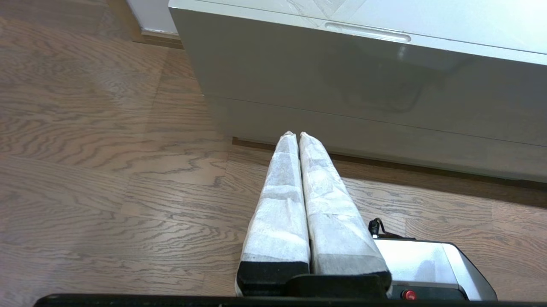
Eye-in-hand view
How far is the point at [135, 24] from the recessed grip near [367, 32]?
It comes to 95.7 centimetres.
Depth of the recessed grip near [367, 32] from the viewer?
Estimated at 38.8 centimetres.
Report the depth value at the point at [502, 71].
40.9 centimetres from the camera.
Camera-to-point at [481, 293] range?
Estimated at 62.5 centimetres.
Is the separation between the point at [129, 288] and the camera under 160 centimetres?
Yes
Does the point at [70, 277] appear deeper in the image than the point at [135, 24]?
No
How far apart, point to point, are the point at [470, 84] and the point at [70, 277]?
Approximately 115.7 centimetres.
From the viewpoint of this shot, is the point at [470, 84] under 110 centimetres away?
Yes
